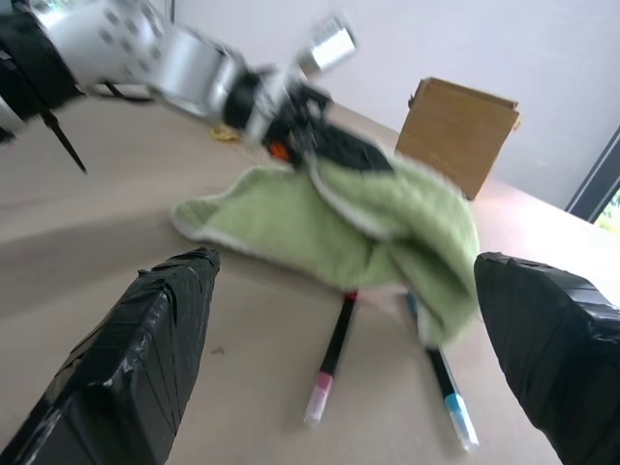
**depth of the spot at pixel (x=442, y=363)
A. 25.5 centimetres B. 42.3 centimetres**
A

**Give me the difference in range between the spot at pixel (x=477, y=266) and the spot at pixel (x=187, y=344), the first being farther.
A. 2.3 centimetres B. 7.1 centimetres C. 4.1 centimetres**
A

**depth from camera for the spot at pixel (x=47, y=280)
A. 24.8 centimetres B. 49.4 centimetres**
A

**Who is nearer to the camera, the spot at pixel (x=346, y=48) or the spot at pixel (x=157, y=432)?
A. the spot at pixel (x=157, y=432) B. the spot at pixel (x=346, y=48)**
A

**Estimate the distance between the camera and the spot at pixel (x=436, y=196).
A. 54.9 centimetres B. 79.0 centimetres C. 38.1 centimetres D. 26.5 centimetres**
D

